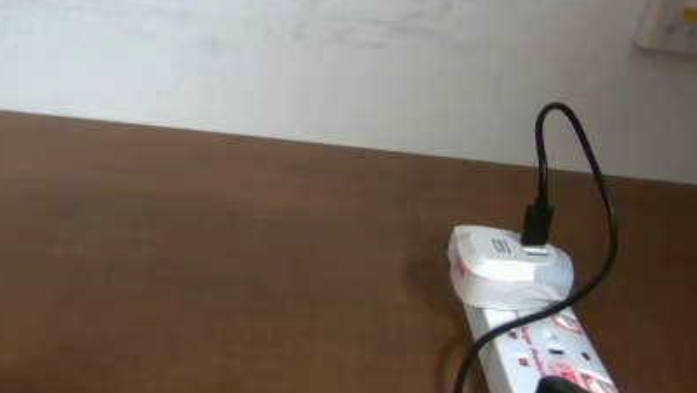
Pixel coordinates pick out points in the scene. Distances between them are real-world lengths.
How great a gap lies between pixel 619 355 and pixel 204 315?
0.273 meters

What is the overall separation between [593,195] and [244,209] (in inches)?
14.14

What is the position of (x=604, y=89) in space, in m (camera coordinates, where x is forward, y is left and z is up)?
(0.617, -0.256, 0.109)

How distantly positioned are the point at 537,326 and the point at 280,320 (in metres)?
0.158

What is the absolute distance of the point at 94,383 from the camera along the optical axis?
0.294 meters

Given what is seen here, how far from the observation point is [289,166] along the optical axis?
568 mm

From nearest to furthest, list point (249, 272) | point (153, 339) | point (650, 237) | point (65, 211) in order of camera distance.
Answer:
point (153, 339) → point (249, 272) → point (65, 211) → point (650, 237)

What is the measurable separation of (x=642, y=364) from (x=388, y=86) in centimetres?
33.8

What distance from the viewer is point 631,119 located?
635mm

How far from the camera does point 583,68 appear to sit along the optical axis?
605 mm

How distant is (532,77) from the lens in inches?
23.86

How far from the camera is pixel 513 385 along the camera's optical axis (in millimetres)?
318

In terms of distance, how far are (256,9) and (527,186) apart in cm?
32.7

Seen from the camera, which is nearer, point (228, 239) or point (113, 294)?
point (113, 294)

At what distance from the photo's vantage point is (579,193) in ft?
2.003

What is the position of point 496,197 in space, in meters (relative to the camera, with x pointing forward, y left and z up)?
(0.573, -0.140, -0.001)

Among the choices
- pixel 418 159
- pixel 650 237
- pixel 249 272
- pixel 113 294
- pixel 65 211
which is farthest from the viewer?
pixel 418 159

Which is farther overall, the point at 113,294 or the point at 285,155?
the point at 285,155

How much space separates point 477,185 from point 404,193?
0.085 meters

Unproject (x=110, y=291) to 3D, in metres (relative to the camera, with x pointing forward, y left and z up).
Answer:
(0.361, 0.160, -0.064)

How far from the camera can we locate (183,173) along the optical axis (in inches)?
20.48

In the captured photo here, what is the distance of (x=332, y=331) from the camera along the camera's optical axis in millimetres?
366

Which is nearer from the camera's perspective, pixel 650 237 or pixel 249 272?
pixel 249 272
